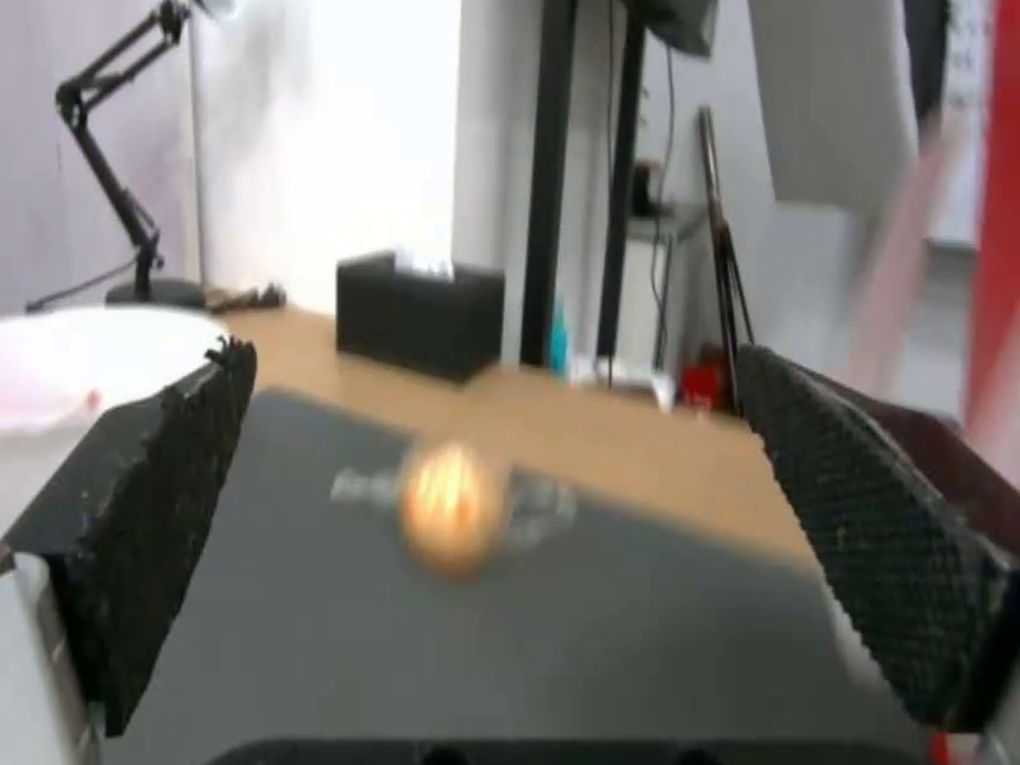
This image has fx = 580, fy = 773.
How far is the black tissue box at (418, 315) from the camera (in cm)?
78.6
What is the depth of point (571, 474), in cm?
56.1
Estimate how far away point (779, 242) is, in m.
2.66
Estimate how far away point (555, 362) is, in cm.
104.5
